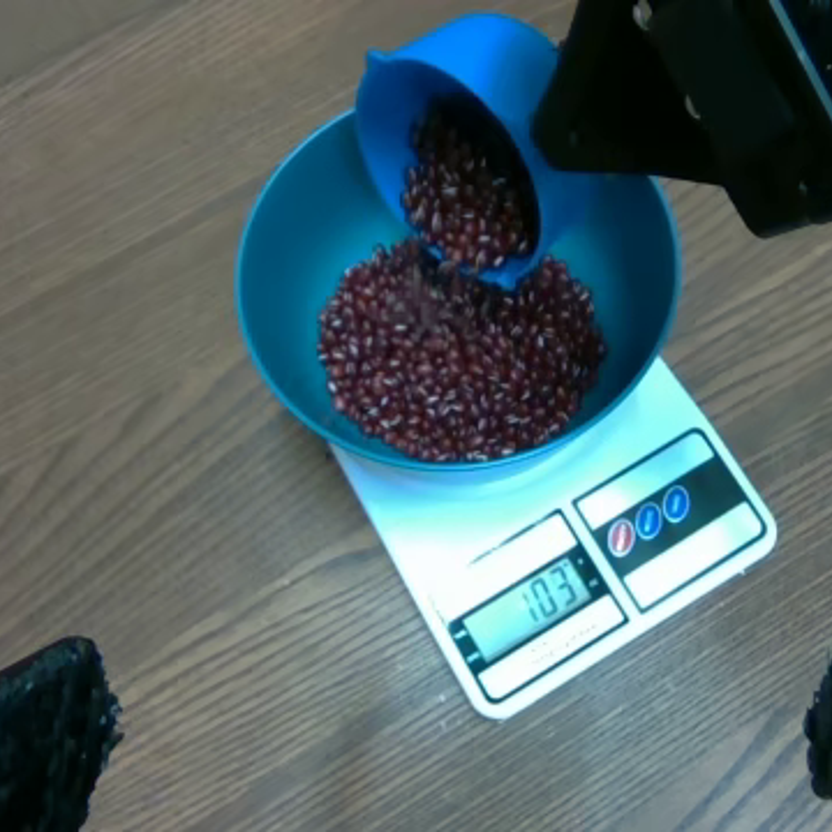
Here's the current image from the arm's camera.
Question: In the wrist view, how should the gripper be shifted to sit in line with the blue bowl seen at [322, 218]? Answer in a sentence.
Answer: You point straight at the blue bowl seen at [322, 218] after moving 66mm to the left and 7mm up.

Question: In this picture, the scale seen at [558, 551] is left of the gripper or right? Answer in a sentence.
Answer: To grasp the scale, the jaws have to slide right.

Question: how much do we shift the wrist sideways to center the fingers on the blue scoop
Answer in a sentence.
Answer: Measured left/right from the fingertips, the blue scoop sits 3mm to the right.

Question: Distance the end effector must still advance to come level with the blue bowl seen at [322, 218]? Answer in a sentence.
Answer: The forward distance from the fingertips along the tool axis to the blue bowl seen at [322, 218] is 256mm.

